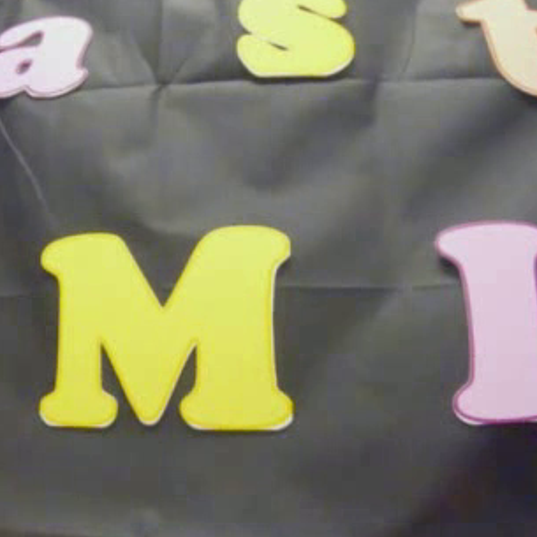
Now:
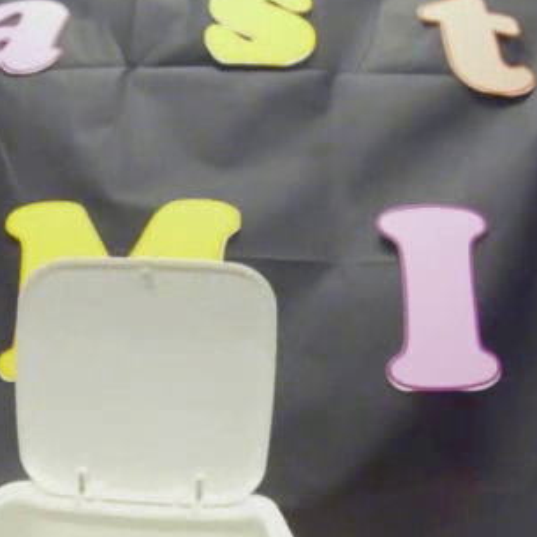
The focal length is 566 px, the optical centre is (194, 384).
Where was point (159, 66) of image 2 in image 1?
[191, 82]
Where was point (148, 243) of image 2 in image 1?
[193, 275]
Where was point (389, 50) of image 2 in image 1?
[432, 54]
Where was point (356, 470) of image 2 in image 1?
[423, 506]
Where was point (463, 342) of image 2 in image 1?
[533, 369]
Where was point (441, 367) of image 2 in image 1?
[509, 396]
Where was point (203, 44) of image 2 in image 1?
[236, 57]
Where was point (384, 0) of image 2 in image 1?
[420, 1]
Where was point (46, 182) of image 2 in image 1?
[82, 212]
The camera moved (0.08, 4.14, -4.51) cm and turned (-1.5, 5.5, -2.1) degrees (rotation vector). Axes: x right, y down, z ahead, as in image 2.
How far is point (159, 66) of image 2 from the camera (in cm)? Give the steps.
In image 1: (191, 82)
Lens distortion: too large to triangulate
Depth ≈ 82.6 cm
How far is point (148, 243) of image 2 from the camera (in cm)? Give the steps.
In image 1: (193, 275)
Lens distortion: too large to triangulate
Depth ≈ 80.1 cm
